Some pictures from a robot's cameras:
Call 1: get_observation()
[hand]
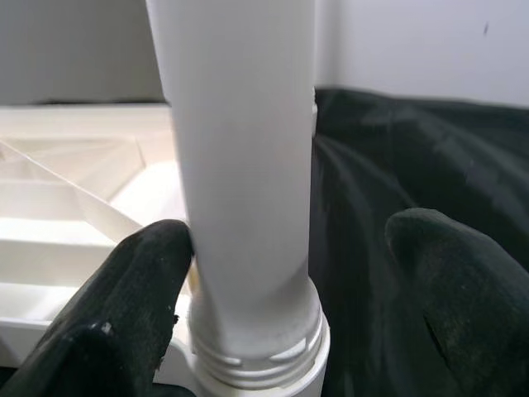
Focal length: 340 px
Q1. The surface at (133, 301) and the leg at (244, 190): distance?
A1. 3.5cm.

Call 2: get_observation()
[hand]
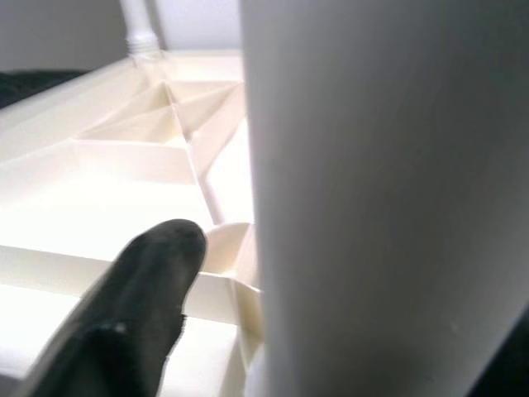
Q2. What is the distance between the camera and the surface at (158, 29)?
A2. 50.8cm.

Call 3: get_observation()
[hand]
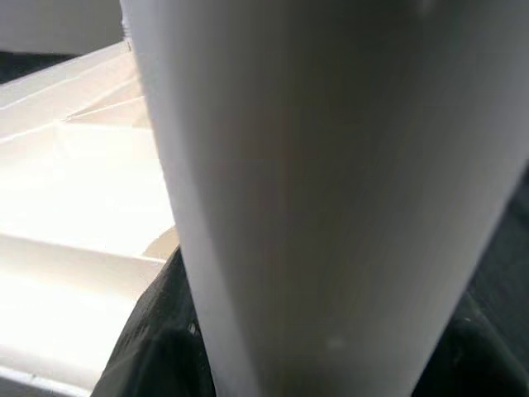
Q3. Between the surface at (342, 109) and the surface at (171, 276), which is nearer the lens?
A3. The surface at (342, 109).

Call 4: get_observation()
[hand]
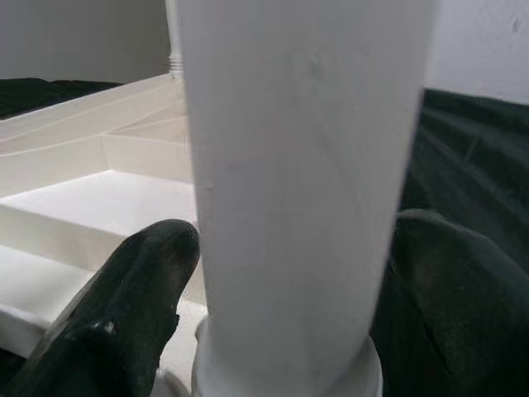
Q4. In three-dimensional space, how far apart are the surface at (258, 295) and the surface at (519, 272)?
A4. 5.0cm.

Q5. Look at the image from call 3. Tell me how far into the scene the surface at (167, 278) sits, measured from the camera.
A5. 6.8cm.

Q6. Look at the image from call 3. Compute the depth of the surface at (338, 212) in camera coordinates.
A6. 4.9cm.

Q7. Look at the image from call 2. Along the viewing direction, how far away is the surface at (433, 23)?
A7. 10.1cm.

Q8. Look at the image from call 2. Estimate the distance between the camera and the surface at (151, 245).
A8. 7.5cm.

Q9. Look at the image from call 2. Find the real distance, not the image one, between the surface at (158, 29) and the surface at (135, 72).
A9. 8.1cm.

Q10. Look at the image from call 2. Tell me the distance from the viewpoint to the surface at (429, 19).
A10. 10.1cm.

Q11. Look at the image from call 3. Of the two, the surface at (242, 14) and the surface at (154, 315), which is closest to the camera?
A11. The surface at (242, 14).

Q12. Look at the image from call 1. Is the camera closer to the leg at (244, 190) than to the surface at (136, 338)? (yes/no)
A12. No.

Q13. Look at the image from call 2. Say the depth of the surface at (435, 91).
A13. 10.5cm.

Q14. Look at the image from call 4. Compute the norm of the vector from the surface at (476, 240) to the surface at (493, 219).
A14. 18.9cm.

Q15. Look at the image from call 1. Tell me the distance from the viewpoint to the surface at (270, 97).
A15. 7.5cm.

